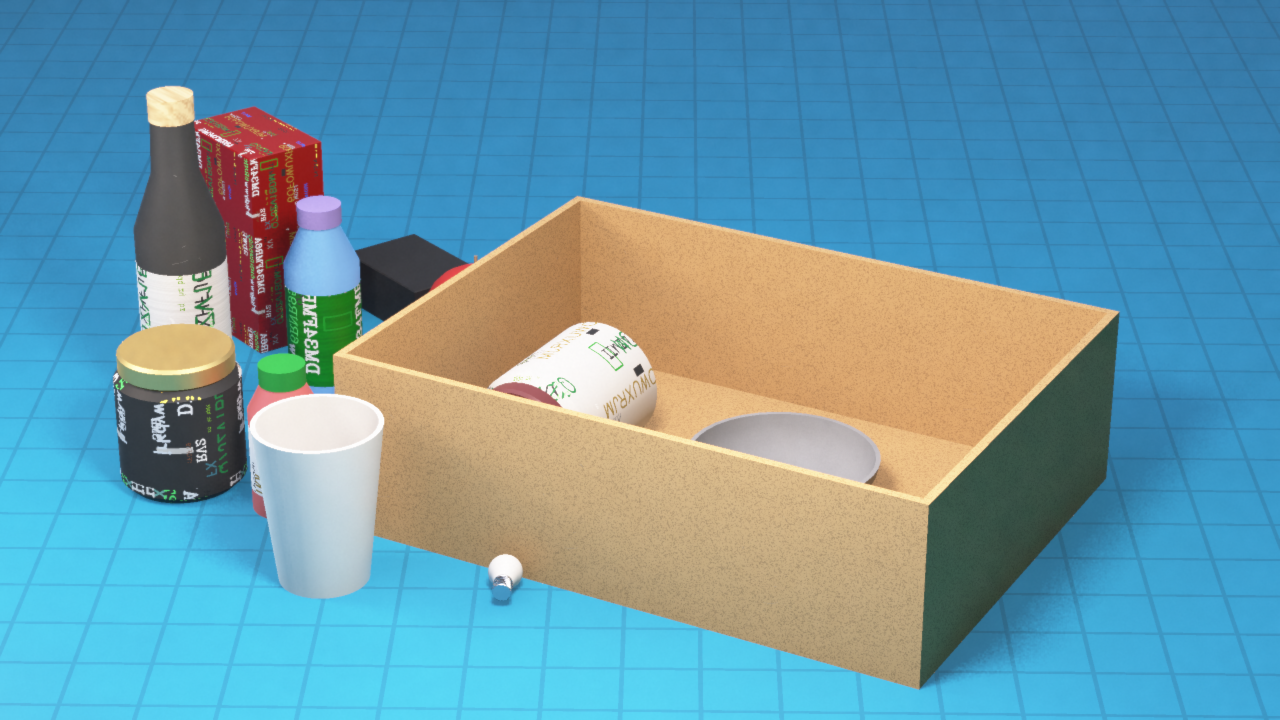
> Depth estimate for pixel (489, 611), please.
About 174 centimeters.
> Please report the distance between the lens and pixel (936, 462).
About 191 centimeters.
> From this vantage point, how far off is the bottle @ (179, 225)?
About 189 centimeters.
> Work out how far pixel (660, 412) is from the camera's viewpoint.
About 197 centimeters.
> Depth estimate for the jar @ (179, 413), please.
About 183 centimeters.
